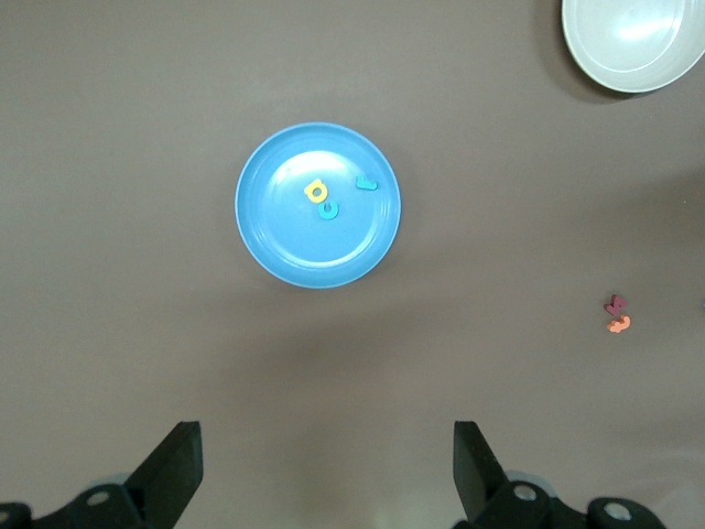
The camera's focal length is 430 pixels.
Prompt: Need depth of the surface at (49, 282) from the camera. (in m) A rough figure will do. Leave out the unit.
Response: 0.53

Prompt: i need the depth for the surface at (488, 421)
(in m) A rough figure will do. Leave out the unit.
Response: 0.62

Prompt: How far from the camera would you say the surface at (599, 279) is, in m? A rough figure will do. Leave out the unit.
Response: 0.58

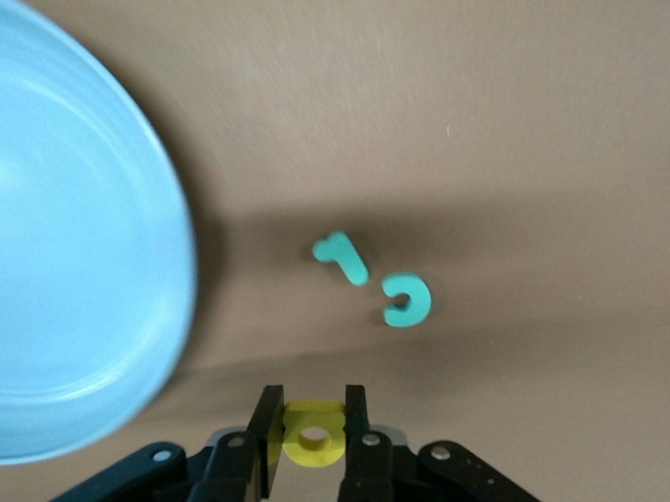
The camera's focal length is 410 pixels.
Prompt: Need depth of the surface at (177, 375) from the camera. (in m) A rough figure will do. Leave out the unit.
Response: 0.20

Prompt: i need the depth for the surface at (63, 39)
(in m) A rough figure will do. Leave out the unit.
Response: 0.14

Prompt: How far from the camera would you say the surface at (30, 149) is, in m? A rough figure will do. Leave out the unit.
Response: 0.16

